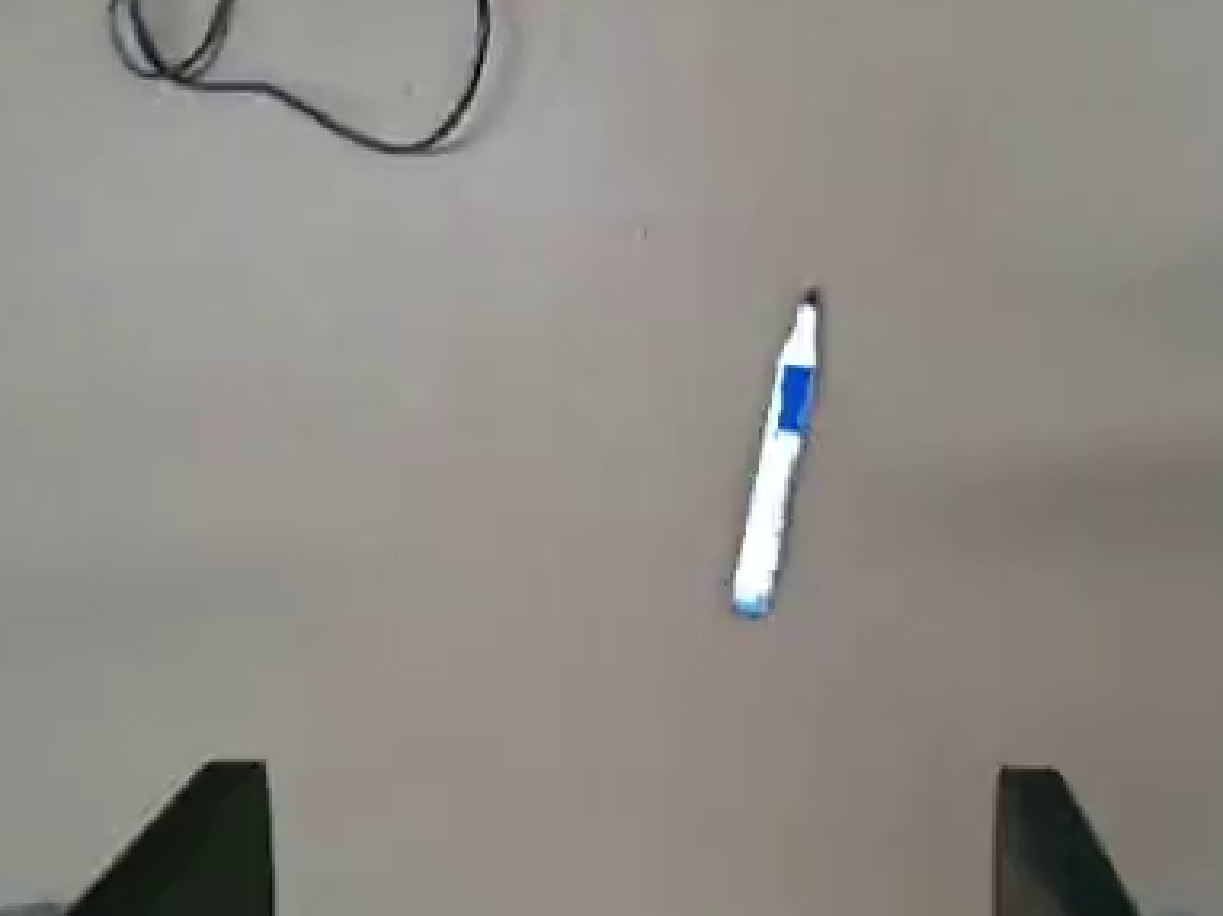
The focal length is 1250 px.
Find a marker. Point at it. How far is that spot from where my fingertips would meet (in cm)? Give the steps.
Where the fingertips would meet: at (640, 786), depth ~ 15.6 cm
Marker: at (789, 414), depth ~ 50.7 cm
Forward = object depth - fingertip depth = 50.7 - 15.6 = 35.1 cm
Right of the fingertips ~ 4.2 cm
Down from the fingertips ~ -3.8 cm
Total distance = sqrt(forward**2 + right**2 + down**2) = sqrt(35.1**2 + 4.2**2 + (-3.8)**2) = 35.6 cm
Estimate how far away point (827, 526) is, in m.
0.518
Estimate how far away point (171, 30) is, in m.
0.525
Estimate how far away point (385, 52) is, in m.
0.516
